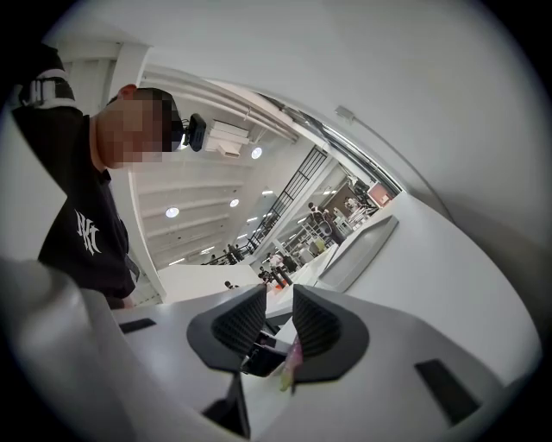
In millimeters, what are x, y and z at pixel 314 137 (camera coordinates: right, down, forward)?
(1194, -2706, 3770)

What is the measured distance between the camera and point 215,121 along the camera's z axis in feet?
9.876

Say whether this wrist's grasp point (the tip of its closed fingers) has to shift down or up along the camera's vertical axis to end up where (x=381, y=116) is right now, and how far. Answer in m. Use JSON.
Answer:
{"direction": "up", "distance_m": 0.411}

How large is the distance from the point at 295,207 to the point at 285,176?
139.8 centimetres

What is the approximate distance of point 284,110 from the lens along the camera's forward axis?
3317 millimetres

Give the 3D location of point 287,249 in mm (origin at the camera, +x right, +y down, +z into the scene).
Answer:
(451, 1350, 5954)

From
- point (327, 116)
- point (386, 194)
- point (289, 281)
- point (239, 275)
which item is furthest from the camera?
point (239, 275)

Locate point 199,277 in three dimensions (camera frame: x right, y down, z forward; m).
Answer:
(-2.618, 1.922, 3.759)

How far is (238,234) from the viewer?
21.945ft

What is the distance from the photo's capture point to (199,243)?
20.302ft

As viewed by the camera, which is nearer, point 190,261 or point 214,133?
point 214,133

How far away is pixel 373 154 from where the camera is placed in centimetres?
64.6

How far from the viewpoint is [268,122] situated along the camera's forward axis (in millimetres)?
3639

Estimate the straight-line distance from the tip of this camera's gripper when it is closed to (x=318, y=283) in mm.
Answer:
607

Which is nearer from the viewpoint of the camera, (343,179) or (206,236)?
(343,179)

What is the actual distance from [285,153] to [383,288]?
572.7 centimetres

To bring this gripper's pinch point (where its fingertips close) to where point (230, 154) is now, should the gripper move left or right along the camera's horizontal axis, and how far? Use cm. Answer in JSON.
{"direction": "left", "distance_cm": 150.3}

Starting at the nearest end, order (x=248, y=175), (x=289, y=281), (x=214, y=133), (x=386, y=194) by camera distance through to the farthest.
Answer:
1. (x=289, y=281)
2. (x=386, y=194)
3. (x=214, y=133)
4. (x=248, y=175)

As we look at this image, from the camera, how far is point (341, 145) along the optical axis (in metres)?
2.717

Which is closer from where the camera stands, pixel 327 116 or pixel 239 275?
pixel 327 116

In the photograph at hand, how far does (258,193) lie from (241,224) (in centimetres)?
179.3

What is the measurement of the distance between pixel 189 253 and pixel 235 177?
14.957 feet

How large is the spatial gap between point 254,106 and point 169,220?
5.087 meters

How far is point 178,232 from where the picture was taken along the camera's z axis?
4957 mm

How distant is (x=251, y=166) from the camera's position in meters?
5.374

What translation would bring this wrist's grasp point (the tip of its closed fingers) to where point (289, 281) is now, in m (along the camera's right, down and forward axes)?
(0.096, 0.430, 0.851)

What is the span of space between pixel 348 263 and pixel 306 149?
5.381 metres
